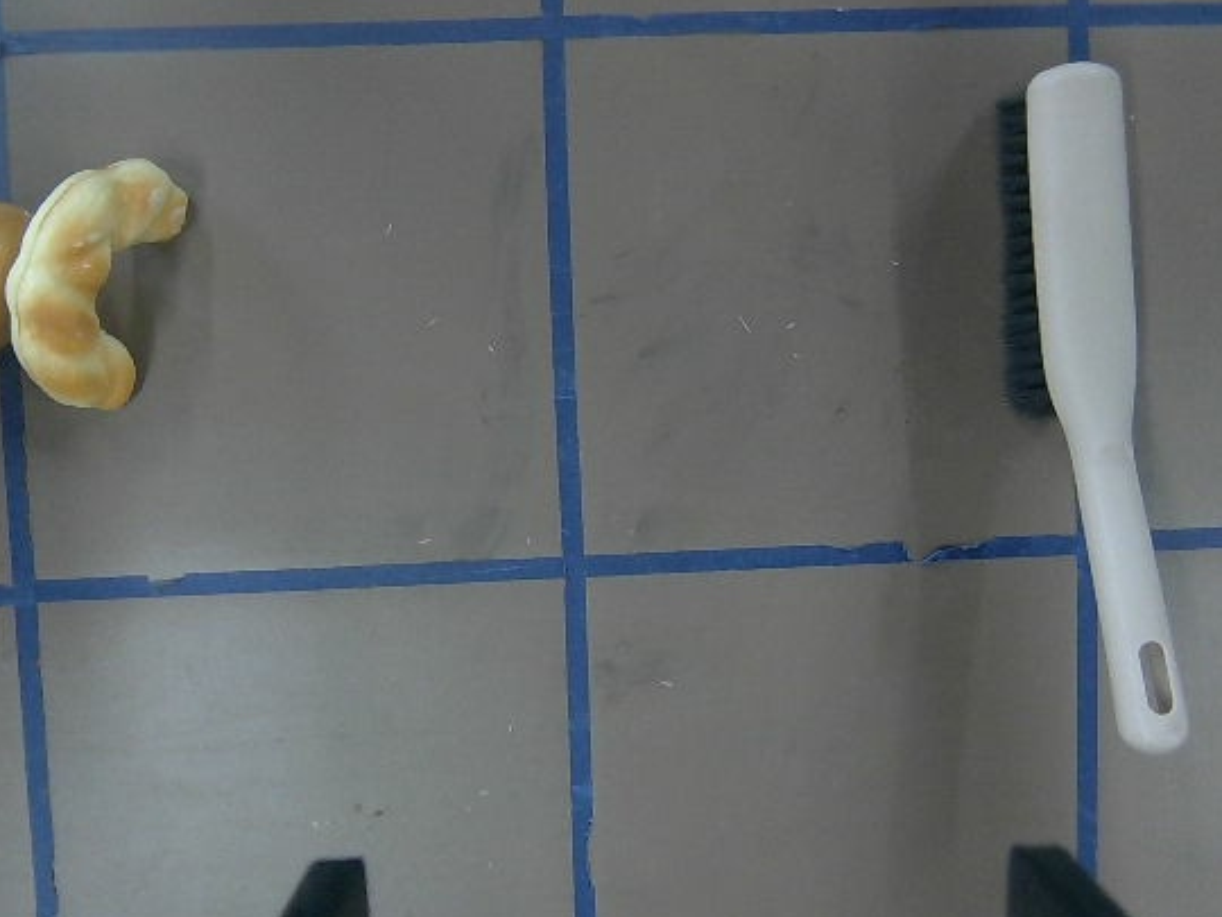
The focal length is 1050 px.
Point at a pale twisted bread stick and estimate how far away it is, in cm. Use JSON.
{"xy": [116, 207], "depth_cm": 41.8}
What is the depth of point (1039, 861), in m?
0.139
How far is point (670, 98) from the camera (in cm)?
46.3
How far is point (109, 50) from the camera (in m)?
0.452
